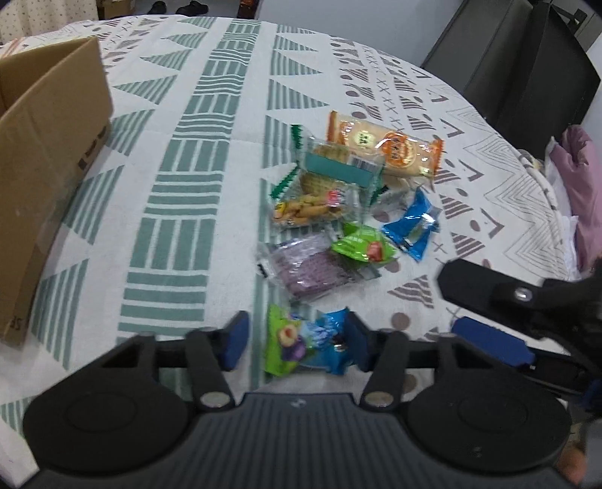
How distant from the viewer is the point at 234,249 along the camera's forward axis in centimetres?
18.1

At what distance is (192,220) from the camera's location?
0.600 feet

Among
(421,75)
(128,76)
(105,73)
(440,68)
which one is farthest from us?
(440,68)

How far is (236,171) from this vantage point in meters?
0.213

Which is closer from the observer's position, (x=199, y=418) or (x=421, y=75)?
(x=199, y=418)

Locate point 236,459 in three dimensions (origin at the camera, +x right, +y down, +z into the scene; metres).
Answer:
(-0.012, 0.040, 0.041)

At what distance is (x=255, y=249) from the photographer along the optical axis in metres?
0.185

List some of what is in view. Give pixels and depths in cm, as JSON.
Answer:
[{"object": "tablecloth", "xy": [180, 211], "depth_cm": 18.5}, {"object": "green-and-blue packet", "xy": [304, 348], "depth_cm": 14.2}]

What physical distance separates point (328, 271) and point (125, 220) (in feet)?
0.470

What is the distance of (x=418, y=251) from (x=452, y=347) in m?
0.152

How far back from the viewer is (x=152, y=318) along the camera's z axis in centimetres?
14.6

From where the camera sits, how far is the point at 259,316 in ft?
0.538

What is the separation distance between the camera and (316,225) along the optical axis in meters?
0.195

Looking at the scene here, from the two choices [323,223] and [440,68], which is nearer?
[323,223]

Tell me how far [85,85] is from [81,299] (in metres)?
0.145

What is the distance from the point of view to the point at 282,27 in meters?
0.384

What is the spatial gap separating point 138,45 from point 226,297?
406 mm

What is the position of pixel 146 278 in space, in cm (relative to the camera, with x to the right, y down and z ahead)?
(-9.4, 1.7, 15.6)
